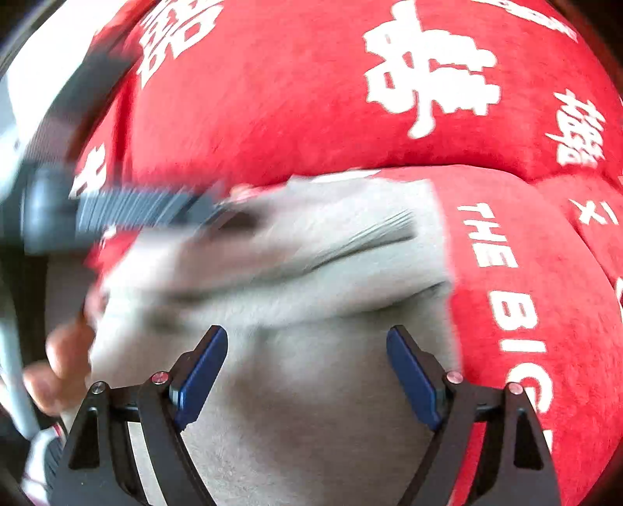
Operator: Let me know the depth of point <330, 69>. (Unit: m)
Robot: Its depth is about 0.222 meters.
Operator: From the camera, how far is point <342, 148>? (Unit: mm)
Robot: Looks like 298 millimeters.
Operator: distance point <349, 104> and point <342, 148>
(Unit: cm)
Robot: 6.6 centimeters or so.
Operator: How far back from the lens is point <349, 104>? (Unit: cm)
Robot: 24.7 centimeters or so.
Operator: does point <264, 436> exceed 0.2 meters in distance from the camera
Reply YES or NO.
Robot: NO
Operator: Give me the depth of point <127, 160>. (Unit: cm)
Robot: The depth is 39.4 centimeters.
